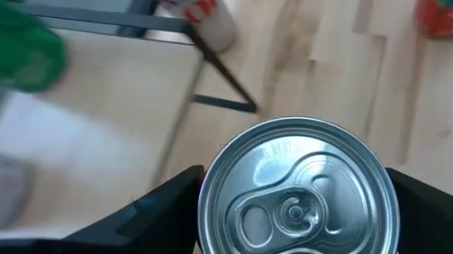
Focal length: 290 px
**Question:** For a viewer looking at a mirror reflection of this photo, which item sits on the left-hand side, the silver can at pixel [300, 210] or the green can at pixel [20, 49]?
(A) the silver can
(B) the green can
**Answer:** (A) the silver can

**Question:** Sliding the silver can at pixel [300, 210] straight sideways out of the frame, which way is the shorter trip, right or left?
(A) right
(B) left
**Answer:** (A) right

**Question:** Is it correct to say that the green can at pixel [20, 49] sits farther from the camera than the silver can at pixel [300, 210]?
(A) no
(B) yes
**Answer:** (B) yes

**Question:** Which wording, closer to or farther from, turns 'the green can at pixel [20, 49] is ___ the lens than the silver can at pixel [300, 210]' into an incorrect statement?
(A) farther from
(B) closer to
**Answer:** (B) closer to

